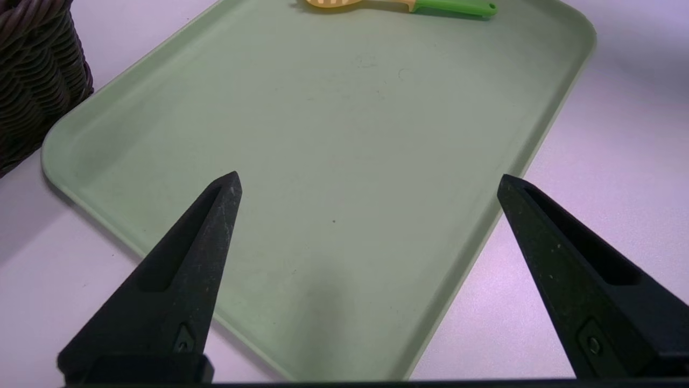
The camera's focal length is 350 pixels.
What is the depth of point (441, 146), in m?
0.258
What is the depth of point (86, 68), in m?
0.229
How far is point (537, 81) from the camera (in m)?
0.290
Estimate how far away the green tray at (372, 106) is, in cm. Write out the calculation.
Actual size ≈ 27.3 cm
Edges: (167, 41), (491, 228)
Size in pixels = √((491 - 167)² + (228 - 41)²) = 374 px
Depth = focal length × actual size / size in pixels = 350 × 27.3 / 374 = 25.5 cm
